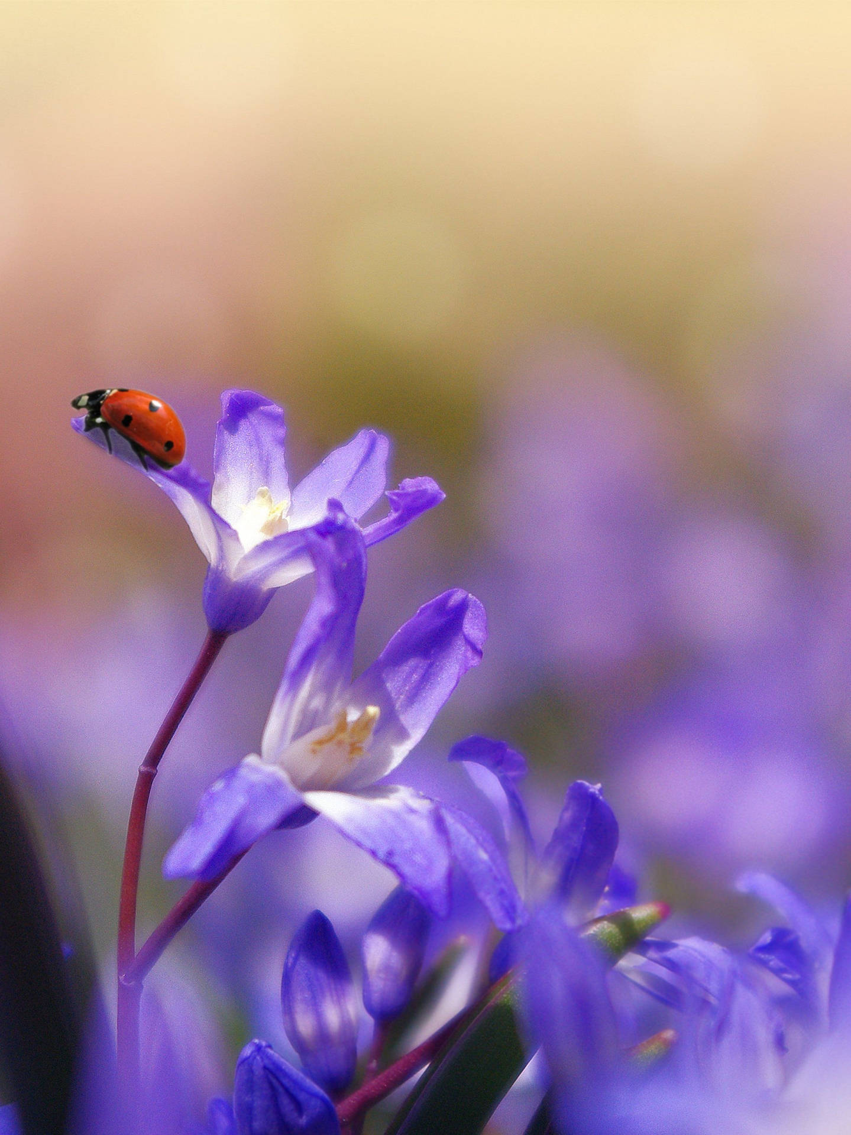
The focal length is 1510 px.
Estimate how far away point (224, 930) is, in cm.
14.6
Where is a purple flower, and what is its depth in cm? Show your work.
Pixel: (356, 740)
Edges: (339, 505), (356, 842)
Apparent size = sqrt((356 - 339)**2 + (842 - 505)**2) = 337 px
Real size ~ 2.1 cm
Distance = focal length * real size / apparent size = 1510 * 2.1 / 337 = 9.4 cm
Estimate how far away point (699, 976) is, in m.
0.097
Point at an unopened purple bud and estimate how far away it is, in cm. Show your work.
Pixel: (319, 1004)
Edges: (310, 915), (333, 1092)
Apparent size = sqrt((333 - 310)**2 + (1092 - 915)**2) = 178 px
Real size ~ 1.2 cm
Distance = focal length * real size / apparent size = 1510 * 1.2 / 178 = 10.2 cm
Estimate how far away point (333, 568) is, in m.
0.090
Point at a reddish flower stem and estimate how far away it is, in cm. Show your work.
Pixel: (135, 863)
Edges: (125, 1084), (210, 631)
Apparent size = sqrt((210 - 125)**2 + (1084 - 631)**2) = 461 px
Real size ~ 2.9 cm
Distance = focal length * real size / apparent size = 1510 * 2.9 / 461 = 9.5 cm
